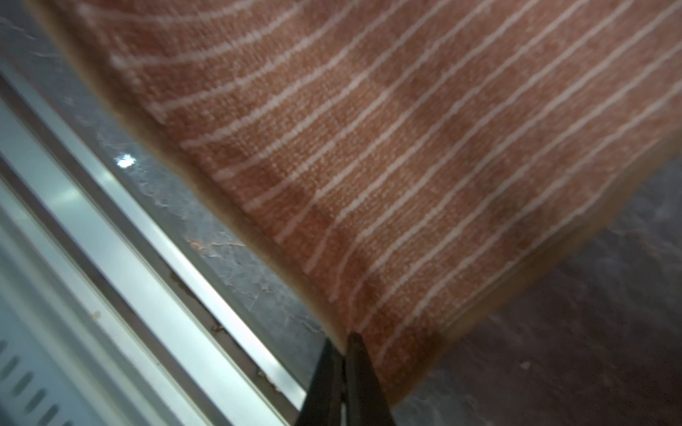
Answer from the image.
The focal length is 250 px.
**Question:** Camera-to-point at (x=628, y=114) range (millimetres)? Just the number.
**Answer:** 103

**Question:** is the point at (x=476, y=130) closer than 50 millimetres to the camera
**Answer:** no

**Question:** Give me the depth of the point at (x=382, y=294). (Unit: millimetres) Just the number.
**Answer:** 113

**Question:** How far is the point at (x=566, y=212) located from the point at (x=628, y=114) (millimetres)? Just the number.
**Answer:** 43

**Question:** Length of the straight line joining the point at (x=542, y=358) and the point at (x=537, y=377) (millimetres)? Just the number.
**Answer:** 9

